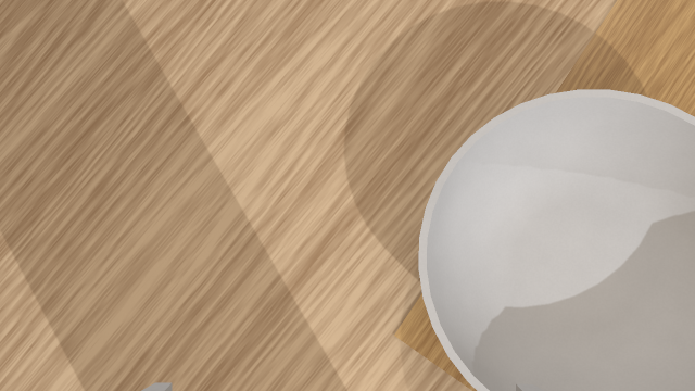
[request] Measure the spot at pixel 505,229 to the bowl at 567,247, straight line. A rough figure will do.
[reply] 1 inch
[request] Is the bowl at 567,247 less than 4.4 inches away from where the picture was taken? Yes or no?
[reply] no
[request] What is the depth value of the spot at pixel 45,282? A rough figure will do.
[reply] 12 inches
